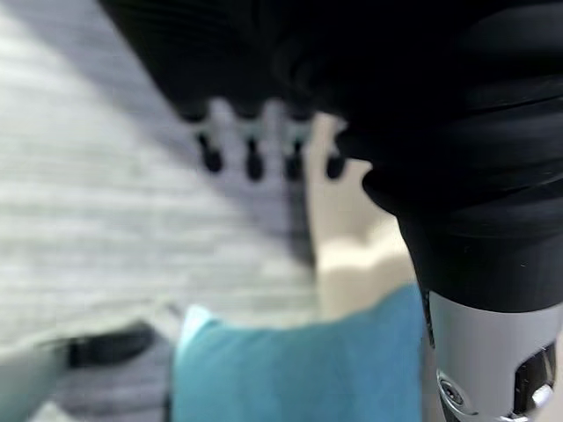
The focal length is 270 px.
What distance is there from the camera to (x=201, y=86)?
9.8 centimetres

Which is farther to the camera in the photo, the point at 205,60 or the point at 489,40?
the point at 205,60

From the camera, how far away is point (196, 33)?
7.1 cm

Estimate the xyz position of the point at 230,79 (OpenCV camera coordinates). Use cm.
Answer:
(-1.9, -5.1, 9.5)

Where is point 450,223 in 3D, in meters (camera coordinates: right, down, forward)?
(0.039, -0.001, 0.066)

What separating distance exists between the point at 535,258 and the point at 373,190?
4.1cm

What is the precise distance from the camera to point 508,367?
8.1 centimetres

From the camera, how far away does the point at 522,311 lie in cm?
7.2

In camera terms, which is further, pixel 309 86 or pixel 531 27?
pixel 309 86

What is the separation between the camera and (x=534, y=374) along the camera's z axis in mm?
80

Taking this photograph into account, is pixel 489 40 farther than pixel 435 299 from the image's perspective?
No

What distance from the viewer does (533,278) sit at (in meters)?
0.068

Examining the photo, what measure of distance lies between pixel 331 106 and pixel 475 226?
0.144 feet

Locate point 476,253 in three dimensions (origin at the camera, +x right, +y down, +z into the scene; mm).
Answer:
(47, 7, 69)

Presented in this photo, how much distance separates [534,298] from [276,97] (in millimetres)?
101

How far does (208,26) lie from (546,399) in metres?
0.150

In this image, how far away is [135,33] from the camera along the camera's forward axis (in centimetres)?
7.4

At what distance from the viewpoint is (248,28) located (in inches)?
2.61

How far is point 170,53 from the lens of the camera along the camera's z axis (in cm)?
8.4

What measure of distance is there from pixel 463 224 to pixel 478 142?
20 millimetres

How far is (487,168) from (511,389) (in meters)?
0.073
